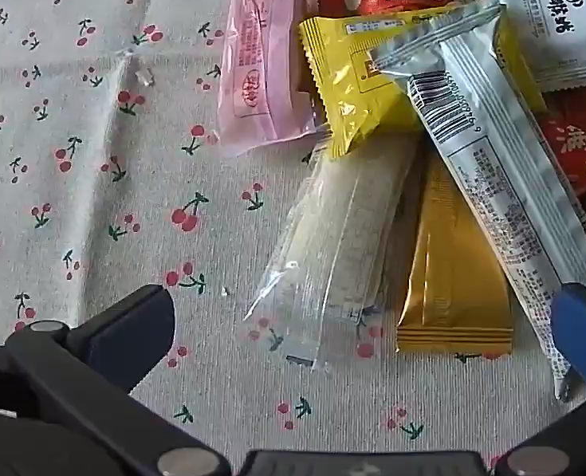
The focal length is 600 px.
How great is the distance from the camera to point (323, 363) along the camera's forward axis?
219 millimetres

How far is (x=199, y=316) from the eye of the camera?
23.4 cm

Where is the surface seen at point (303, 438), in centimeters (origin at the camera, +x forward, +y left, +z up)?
(21.1, -0.2, -7.4)

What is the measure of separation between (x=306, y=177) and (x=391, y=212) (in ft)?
0.120

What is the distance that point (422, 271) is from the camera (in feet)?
0.703

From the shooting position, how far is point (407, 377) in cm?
21.2

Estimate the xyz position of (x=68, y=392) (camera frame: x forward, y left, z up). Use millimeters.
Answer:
(79, 32, -23)

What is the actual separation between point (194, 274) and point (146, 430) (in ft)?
0.557

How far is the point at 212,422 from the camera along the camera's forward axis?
0.218 meters

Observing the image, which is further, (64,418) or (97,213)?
(97,213)

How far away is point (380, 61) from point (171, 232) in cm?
11.2

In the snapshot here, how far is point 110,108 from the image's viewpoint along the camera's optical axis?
10.73 inches

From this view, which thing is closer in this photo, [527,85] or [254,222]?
[527,85]

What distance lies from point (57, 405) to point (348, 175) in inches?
6.29

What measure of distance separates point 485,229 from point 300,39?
111 mm

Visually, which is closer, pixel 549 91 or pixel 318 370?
pixel 318 370

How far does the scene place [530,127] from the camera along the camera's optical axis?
0.179 m

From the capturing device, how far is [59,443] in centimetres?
6.6

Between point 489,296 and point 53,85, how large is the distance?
0.235 meters

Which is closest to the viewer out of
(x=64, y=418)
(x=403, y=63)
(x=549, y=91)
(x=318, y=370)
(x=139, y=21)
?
(x=64, y=418)

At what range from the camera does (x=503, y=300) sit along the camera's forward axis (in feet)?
0.668

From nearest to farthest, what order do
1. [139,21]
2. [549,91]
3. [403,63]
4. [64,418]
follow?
[64,418], [403,63], [549,91], [139,21]

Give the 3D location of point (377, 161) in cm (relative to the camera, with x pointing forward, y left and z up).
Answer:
(22.0, -3.2, 2.9)
